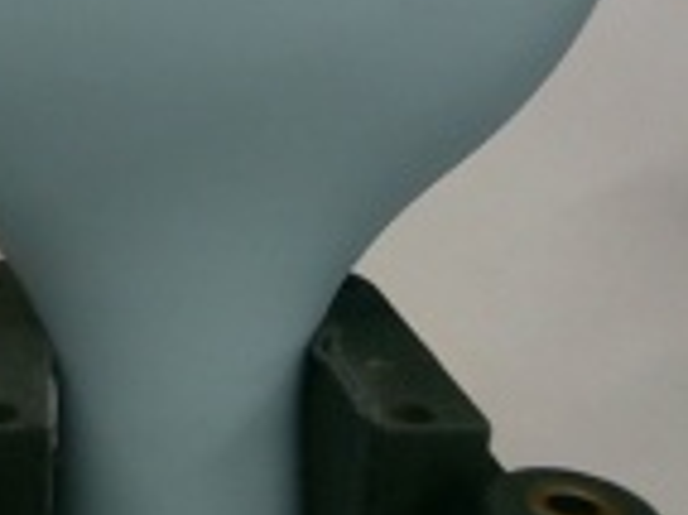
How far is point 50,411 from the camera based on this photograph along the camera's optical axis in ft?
0.25

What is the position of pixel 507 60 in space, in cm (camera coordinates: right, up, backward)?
(1.2, 1.5, -8.7)

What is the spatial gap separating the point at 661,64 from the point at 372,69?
0.40 metres

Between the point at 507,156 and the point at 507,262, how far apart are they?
5.7 centimetres

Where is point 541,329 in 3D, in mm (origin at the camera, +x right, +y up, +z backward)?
(53, -21, -318)

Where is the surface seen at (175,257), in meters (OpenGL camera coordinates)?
(-0.013, 0.000, -0.083)

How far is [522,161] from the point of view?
0.38 meters

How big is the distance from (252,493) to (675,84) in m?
0.40

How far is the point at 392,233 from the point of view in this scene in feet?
1.09

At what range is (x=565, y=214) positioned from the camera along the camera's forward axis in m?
0.36

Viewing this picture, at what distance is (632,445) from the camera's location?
294 mm

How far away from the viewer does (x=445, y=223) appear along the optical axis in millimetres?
342

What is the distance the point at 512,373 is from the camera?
0.988 feet

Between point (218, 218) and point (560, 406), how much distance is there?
0.747 ft

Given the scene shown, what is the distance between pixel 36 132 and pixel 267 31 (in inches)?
0.74

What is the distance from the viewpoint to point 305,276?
88 millimetres

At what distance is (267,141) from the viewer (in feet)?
0.27

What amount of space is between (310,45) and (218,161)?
11 mm
